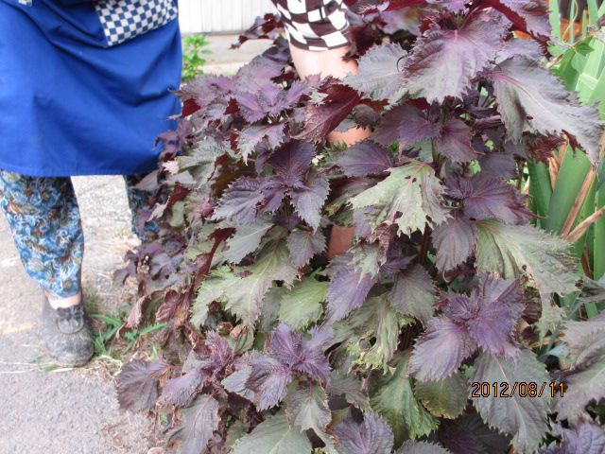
Quick check: width of the gray sneaker in meters?
=> roughly 0.10 m
Give an estimate of the distance between the purple leaf at (543, 105) and the gray sneaker at (66, 334). (Unit: meters)
=> roughly 1.20 m
Which is closer: the gray sneaker, the purple leaf at (543, 105)?
=> the purple leaf
